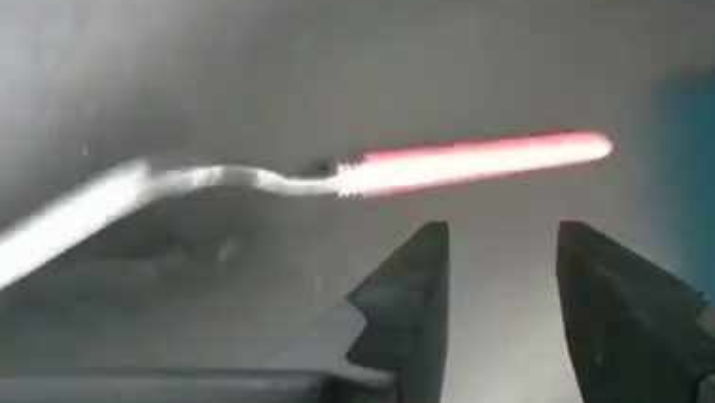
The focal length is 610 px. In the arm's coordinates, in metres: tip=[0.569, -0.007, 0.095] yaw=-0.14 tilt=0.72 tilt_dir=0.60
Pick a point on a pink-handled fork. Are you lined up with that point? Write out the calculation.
Pink-handled fork: at (347, 176)
Going straight down, the gripper lands at: (323, 231)
Offset right in the image ≈ 0.006 m
Offset up in the image ≈ 0.016 m
Image right, in the arm's axes = (cos(yaw), sin(yaw)) = (cos(-0.14), sin(-0.14)) = (0.990, -0.140)
Image up, in the arm's axes = (-sin(yaw), cos(yaw)) = (0.140, 0.990)
Move = offset right · image right + offset up · image up = 0.006 · (0.990, -0.140) + 0.016 · (0.140, 0.990) = (0.008, 0.015) m
Goal = tip + move = (0.569, -0.007) + (0.008, 0.015) = (0.577, 0.008) m
Length of the move = √(0.008² + 0.015²) = 0.017 m
Lined up (within 0.02 m)? 0.017 < 0.02, so yes
